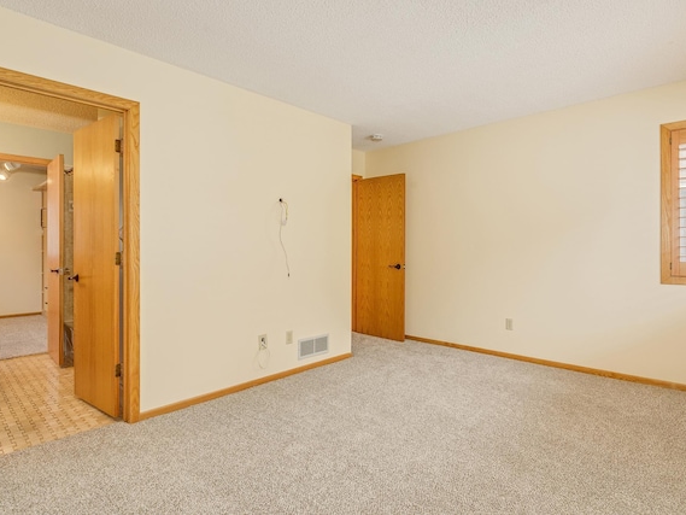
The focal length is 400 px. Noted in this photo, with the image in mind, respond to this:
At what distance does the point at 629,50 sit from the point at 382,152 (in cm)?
302

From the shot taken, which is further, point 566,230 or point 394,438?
point 566,230

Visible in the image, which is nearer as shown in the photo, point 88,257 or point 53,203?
point 88,257

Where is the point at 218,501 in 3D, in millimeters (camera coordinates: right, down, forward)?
(-560, 1101, 1834)

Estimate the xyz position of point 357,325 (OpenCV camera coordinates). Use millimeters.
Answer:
(199, 909, 5415)

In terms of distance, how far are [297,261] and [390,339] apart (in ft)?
6.09

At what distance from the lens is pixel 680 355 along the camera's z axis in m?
3.14

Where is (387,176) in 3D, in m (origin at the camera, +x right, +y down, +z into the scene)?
(0.55, -0.99, 4.91)

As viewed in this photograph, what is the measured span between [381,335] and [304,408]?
91.7 inches

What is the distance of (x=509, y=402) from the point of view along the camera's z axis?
2.94m

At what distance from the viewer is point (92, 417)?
277 cm

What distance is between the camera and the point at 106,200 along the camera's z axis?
2805 millimetres

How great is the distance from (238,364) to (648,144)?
382 cm

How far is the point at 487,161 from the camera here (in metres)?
4.27

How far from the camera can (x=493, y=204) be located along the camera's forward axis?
13.9 feet

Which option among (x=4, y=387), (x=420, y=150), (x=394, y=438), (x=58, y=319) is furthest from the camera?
(x=420, y=150)

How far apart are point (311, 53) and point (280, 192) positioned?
1237 mm

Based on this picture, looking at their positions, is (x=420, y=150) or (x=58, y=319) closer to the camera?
(x=58, y=319)

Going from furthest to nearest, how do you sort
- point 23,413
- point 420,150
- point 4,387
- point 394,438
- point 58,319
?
point 420,150 → point 58,319 → point 4,387 → point 23,413 → point 394,438

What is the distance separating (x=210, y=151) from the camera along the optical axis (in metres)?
3.06

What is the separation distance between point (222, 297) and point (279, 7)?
201cm

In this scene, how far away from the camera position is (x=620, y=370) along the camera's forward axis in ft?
11.3

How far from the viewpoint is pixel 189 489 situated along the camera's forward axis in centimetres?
193
